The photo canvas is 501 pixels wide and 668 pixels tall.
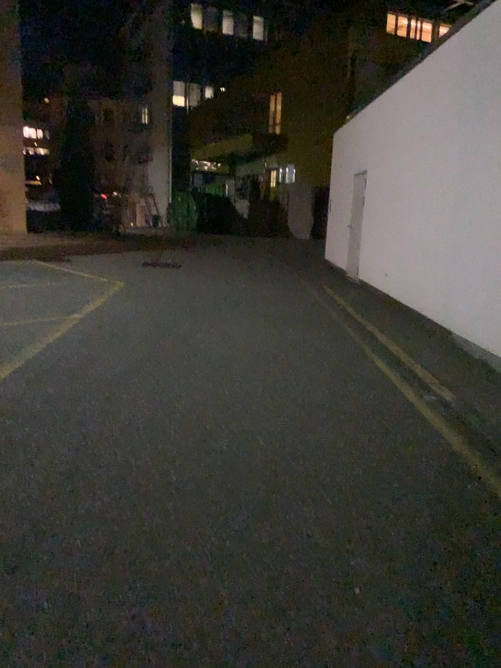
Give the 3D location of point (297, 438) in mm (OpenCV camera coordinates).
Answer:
(307, 715, 3537)

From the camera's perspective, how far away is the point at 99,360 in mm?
4906

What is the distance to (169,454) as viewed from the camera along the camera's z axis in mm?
3195

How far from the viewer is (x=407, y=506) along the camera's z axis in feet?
9.18

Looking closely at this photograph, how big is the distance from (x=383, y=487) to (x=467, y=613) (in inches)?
37.1

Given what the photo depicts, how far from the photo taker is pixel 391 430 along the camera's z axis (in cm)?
378

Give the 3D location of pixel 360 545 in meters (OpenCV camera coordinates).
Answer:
(0.49, 0.96, 2.43)

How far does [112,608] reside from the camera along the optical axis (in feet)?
6.45

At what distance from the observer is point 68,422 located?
356 centimetres

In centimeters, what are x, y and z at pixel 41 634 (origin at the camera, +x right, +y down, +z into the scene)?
(-68, 101, 181)

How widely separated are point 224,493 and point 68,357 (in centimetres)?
266

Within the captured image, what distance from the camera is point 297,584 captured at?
215 cm

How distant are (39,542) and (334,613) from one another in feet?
4.04

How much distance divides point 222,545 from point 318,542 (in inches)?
16.8

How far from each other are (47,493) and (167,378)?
6.38 feet

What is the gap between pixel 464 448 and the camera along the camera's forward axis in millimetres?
3582

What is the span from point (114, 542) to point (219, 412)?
1.64 metres

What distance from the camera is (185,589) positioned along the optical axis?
6.84 ft
